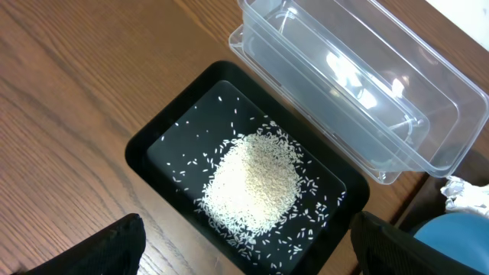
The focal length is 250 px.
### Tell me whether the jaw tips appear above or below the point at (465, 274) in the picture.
The jaw tips appear above the point at (465, 274) in the picture.

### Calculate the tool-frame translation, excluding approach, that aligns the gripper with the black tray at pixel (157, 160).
You'd move 120 millimeters to the left and 100 millimeters down.

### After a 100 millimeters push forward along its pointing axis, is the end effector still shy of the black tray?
yep

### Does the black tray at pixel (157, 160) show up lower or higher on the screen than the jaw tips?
In the shot, the black tray at pixel (157, 160) appears higher than the jaw tips.

